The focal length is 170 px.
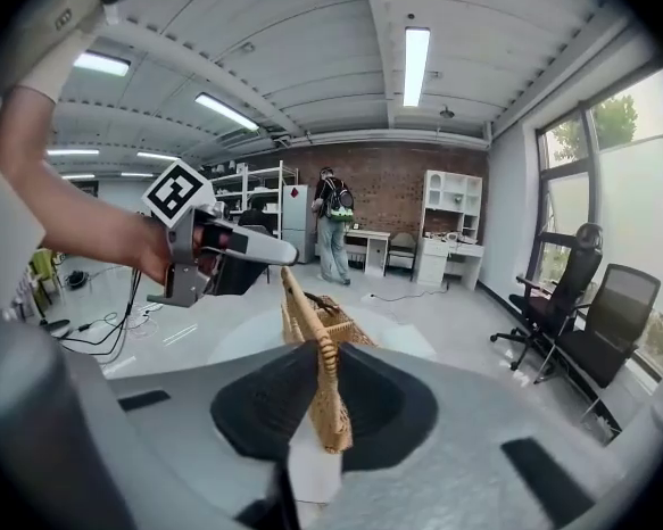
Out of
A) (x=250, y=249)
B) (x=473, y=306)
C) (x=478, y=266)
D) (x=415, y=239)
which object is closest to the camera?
(x=250, y=249)

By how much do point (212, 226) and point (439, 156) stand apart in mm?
3780

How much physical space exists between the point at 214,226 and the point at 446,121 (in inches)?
150.87

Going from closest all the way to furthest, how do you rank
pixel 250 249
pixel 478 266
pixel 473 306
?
1. pixel 250 249
2. pixel 473 306
3. pixel 478 266

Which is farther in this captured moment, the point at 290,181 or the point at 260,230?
the point at 290,181

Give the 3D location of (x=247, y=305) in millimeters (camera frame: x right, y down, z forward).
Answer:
(-928, 452, 1763)

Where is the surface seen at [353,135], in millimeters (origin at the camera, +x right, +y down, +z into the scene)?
(407, -2341, 2665)

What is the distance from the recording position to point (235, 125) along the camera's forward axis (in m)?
2.727

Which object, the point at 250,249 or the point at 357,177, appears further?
the point at 357,177

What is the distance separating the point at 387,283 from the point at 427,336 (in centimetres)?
126.2

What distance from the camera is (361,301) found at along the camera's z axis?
203.0 centimetres

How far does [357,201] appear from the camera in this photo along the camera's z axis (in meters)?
3.301

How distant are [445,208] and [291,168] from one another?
3284 millimetres

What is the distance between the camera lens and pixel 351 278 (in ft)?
9.218

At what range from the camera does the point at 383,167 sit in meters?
2.964

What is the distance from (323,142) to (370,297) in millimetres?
3055

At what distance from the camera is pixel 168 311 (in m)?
1.372

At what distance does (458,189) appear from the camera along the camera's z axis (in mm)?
2431

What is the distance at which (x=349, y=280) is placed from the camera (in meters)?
2.526

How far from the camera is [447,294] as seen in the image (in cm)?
229.1

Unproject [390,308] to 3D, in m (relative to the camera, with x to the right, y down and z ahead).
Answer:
(0.675, 0.501, 1.887)

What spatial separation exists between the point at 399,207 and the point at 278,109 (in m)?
2.879
